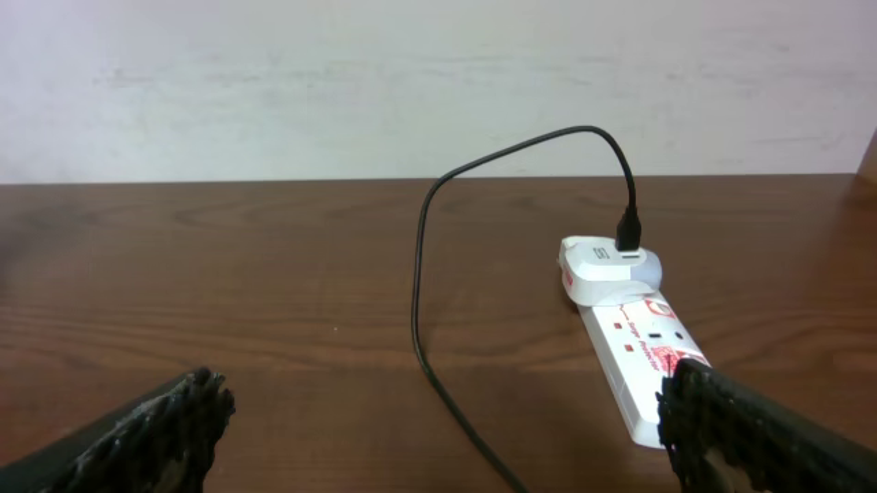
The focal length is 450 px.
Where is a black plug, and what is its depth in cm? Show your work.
Position in the image: (628, 232)
Edges: (628, 207), (628, 251)
Size in pixels = 251 - 207 = 44 px
Actual size ~ 3.3 cm
Depth = focal length * actual size / size in pixels = 450 * 3.3 / 44 = 33.8 cm
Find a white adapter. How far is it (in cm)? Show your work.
Position in the image: (640, 337)
Edges: (595, 350), (674, 315)
Size in pixels = sqrt((674 - 595)**2 + (350 - 315)**2) = 86 px
Actual size ~ 6.1 cm
Depth = focal length * actual size / size in pixels = 450 * 6.1 / 86 = 31.9 cm
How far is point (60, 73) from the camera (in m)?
0.56
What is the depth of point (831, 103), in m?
0.55
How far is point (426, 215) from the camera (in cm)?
51.3
